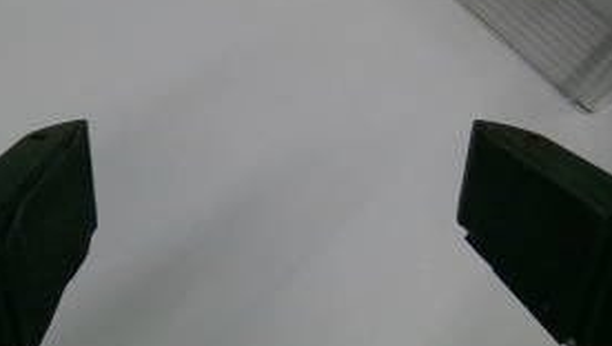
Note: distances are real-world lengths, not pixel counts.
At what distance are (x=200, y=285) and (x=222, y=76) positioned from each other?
0.337ft

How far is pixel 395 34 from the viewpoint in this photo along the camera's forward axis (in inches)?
11.34

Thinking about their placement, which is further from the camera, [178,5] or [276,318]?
[178,5]

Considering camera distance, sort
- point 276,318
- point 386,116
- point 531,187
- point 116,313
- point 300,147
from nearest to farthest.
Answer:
point 531,187 < point 116,313 < point 276,318 < point 300,147 < point 386,116

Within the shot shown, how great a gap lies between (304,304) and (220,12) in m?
0.156

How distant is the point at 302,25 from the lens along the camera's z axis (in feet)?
0.877

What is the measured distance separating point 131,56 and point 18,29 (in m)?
0.053

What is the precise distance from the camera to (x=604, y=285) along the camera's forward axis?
0.076 metres

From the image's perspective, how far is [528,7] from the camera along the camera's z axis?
0.336 metres

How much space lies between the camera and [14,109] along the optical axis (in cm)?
19.3

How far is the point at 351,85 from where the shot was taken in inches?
10.24

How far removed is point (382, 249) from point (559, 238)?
0.146 metres

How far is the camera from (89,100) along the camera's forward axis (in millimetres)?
206

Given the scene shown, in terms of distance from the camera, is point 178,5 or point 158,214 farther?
point 178,5

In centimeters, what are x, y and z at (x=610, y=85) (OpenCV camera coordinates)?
(19.1, -5.6, 32.5)

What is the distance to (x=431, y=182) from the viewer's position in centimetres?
25.0

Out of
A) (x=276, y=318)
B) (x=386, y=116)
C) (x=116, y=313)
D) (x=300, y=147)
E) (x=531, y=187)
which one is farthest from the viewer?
(x=386, y=116)

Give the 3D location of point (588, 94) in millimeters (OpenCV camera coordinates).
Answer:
(173, -49, 315)

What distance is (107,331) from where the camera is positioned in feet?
0.567

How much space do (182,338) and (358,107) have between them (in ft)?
0.468

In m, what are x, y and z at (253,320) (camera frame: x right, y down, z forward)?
(-0.021, 0.058, 0.193)

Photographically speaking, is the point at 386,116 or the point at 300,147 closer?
the point at 300,147

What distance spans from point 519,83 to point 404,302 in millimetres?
164
